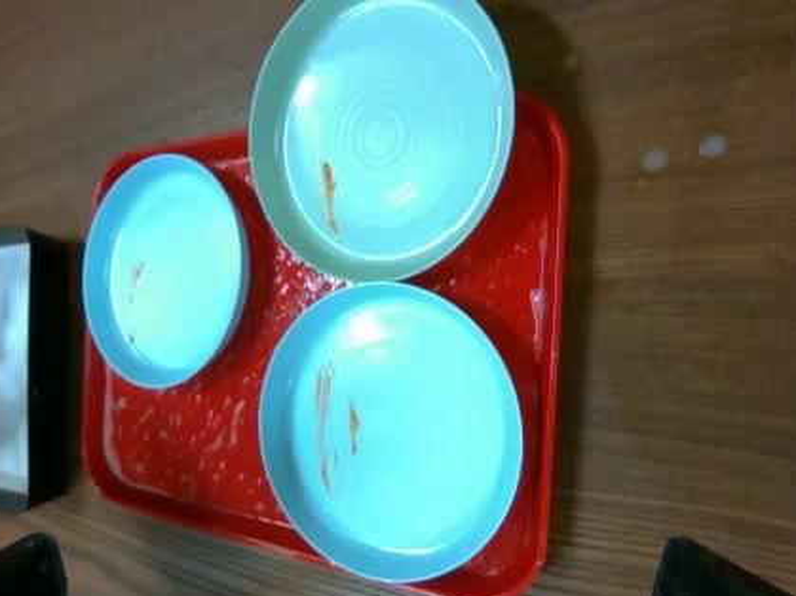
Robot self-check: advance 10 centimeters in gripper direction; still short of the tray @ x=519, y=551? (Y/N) Y.
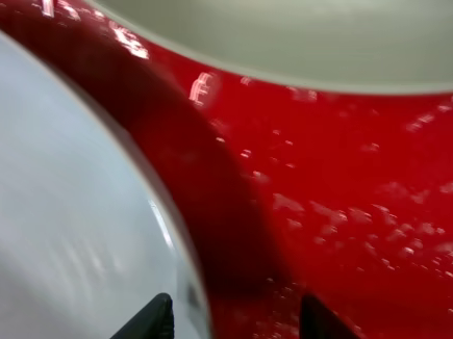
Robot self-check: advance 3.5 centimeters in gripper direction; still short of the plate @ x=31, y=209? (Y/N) N.
